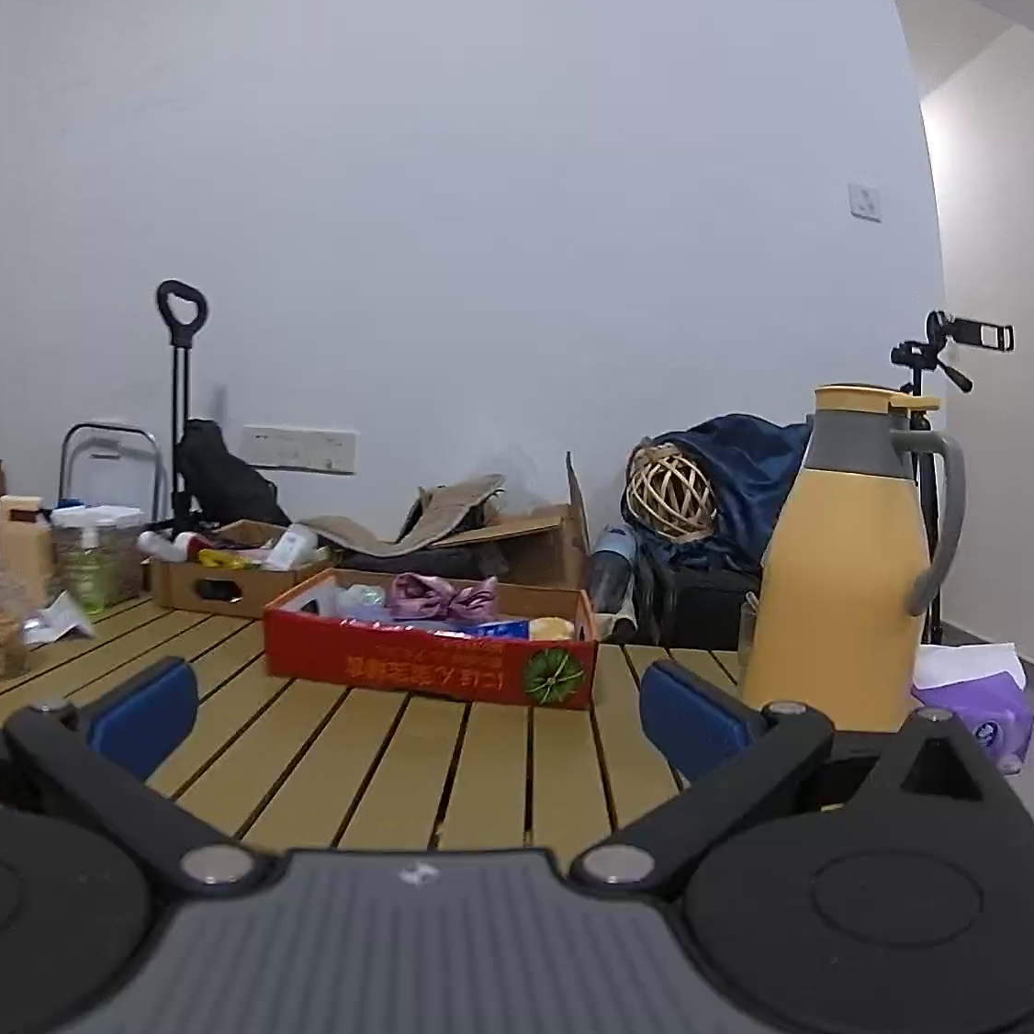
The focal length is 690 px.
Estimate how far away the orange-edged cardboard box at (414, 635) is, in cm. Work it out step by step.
Physical size ≈ 32.5 cm
Edge pixels: (263, 623), (595, 651)
Size in the image = √((595 - 263)² + (651 - 623)²) = 333 px
Distance = focal length × physical size / size in the image = 690 × 32.5 / 333 = 67.3 cm
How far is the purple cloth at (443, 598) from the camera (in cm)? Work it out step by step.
Physical size ≈ 12.2 cm
Edge pixels: (387, 596), (496, 601)
Size in the image = √((496 - 387)² + (601 - 596)²) = 109 px
Distance = focal length × physical size / size in the image = 690 × 12.2 / 109 = 77.2 cm
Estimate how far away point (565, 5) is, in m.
1.299
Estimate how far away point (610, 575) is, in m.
0.991
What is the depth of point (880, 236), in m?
1.245
